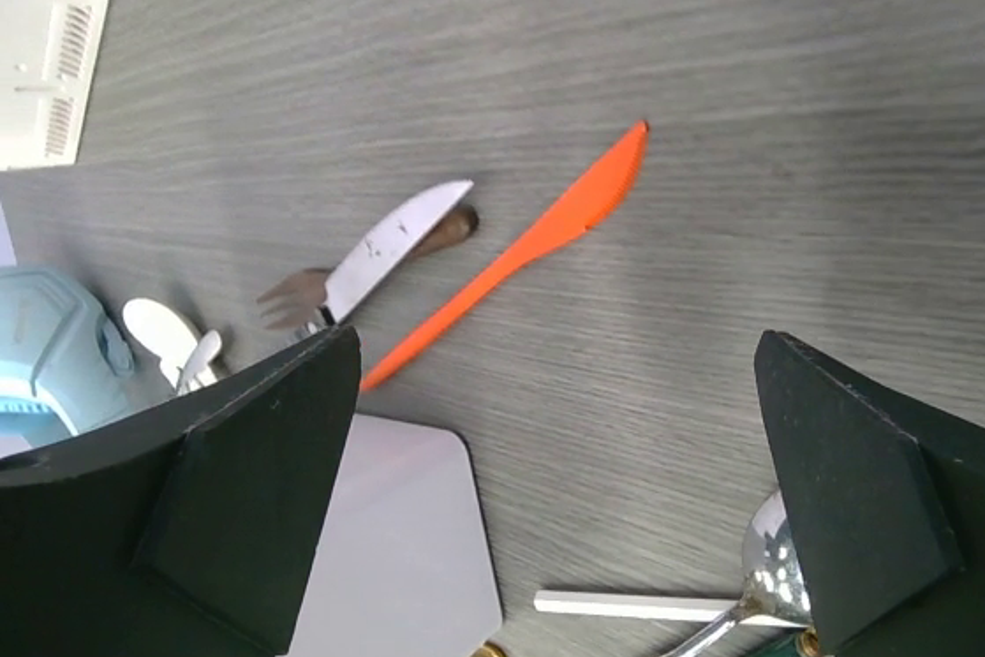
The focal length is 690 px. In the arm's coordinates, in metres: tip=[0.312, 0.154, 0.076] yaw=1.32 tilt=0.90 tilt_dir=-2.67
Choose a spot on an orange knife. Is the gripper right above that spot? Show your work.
Orange knife: pixel (601, 189)
Where the gripper would land: (696, 284)
Offset right in the image ≈ -0.031 m
Offset up in the image ≈ 0.024 m
Image right, in the arm's axes = (cos(yaw), sin(yaw)) = (cos(1.32), sin(1.32)) = (0.248, 0.969)
Image up, in the arm's axes = (-sin(yaw), cos(yaw)) = (-0.969, 0.248)
Move = offset right · image right + offset up · image up = -0.031 · (0.248, 0.969) + 0.024 · (-0.969, 0.248) = (-0.031, -0.024) m
New position = tip + move = (0.312, 0.154) + (-0.031, -0.024) = (0.281, 0.130) m
Length of the move = √((-0.031)² + (-0.024)²) = 0.039 m
Lined up (within 0.02 m)? 0.039 ≥ 0.02, so no
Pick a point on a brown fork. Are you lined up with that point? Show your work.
Brown fork: pixel (300, 295)
Where the gripper would land: (696, 284)
Offset right in the image ≈ -0.205 m
Offset up in the image ≈ -0.042 m
Image right, in the arm's axes = (cos(yaw), sin(yaw)) = (cos(1.32), sin(1.32)) = (0.248, 0.969)
Image up, in the arm's axes = (-sin(yaw), cos(yaw)) = (-0.969, 0.248)
Move = offset right · image right + offset up · image up = -0.205 · (0.248, 0.969) + (-0.042) · (-0.969, 0.248) = (-0.010, -0.209) m
New position = tip + move = (0.312, 0.154) + (-0.010, -0.209) = (0.302, -0.055) m
Length of the move = √((-0.010)² + (-0.209)²) = 0.209 m
Lined up (within 0.02 m)? 0.209 ≥ 0.02, so no
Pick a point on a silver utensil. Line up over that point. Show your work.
Silver utensil: pixel (772, 594)
Where the gripper would land: (696, 284)
Offset right in the image ≈ 0.033 m
Offset up in the image ≈ -0.083 m
Image right, in the arm's axes = (cos(yaw), sin(yaw)) = (cos(1.32), sin(1.32)) = (0.248, 0.969)
Image up, in the arm's axes = (-sin(yaw), cos(yaw)) = (-0.969, 0.248)
Move = offset right · image right + offset up · image up = 0.033 · (0.248, 0.969) + (-0.083) · (-0.969, 0.248) = (0.089, 0.011) m
New position = tip + move = (0.312, 0.154) + (0.089, 0.011) = (0.401, 0.165) m
Length of the move = √(0.089² + 0.011²) = 0.090 m
Lined up to begin with (within 0.02 m)? 0.090 ≥ 0.02, so no
